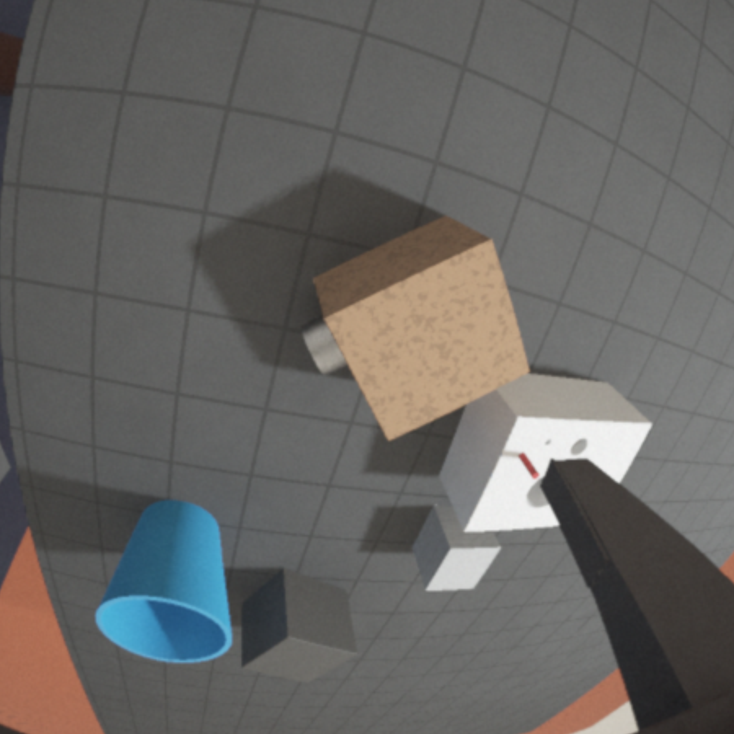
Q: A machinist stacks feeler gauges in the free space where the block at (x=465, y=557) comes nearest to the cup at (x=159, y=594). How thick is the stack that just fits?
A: 13 cm
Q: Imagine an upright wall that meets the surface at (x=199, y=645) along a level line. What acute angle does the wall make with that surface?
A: 8 deg
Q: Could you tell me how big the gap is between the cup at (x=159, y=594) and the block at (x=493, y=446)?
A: 14 cm
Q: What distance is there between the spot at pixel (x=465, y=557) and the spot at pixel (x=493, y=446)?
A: 9 cm
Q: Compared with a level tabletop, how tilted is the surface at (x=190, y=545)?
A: 82 deg
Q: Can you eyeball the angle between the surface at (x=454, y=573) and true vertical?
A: 90 deg
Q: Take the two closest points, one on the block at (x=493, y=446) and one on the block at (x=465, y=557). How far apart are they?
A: 3 cm
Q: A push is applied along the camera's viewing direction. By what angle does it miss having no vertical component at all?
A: 60 deg
